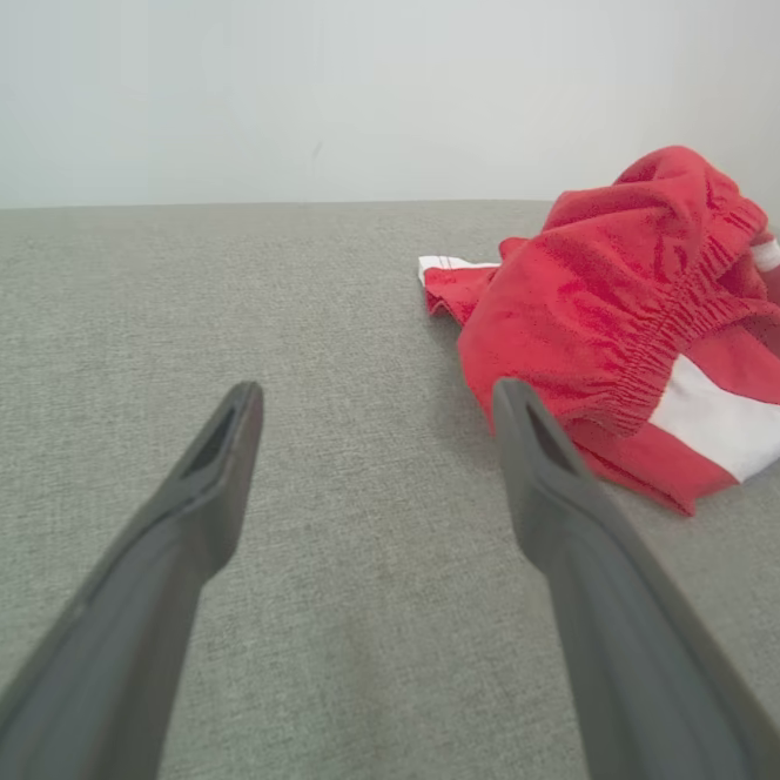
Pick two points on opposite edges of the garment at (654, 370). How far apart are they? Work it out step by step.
True size ≈ 13.3 cm
Opposite edges: (566, 193), (715, 491)
Apparent size = √((715 - 566)² + (491 - 193)²) = 333 px
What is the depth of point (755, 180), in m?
0.843
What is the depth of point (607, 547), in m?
0.071
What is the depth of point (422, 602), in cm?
19.2
